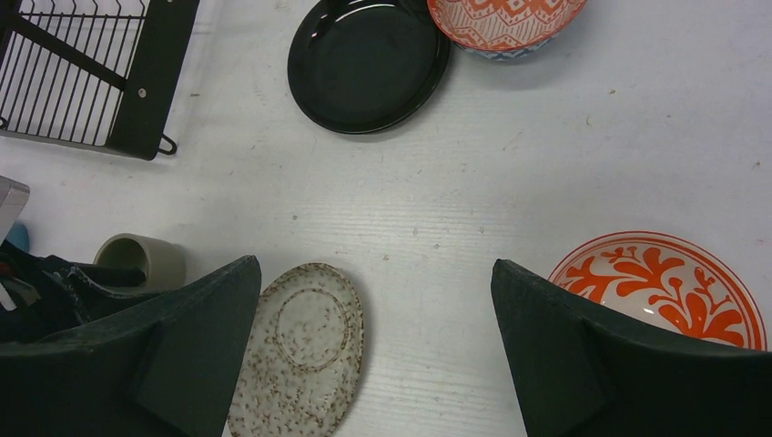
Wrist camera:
(1) If this photo were printed on thin paper and viewed from the back against a light, which side would the dish rack @ <97, 70> be on, left or right?
Solution: right
(2) Which thirds line would the dish rack @ <97, 70> have to cross the centre of the frame to reach: right or left?
Solution: right
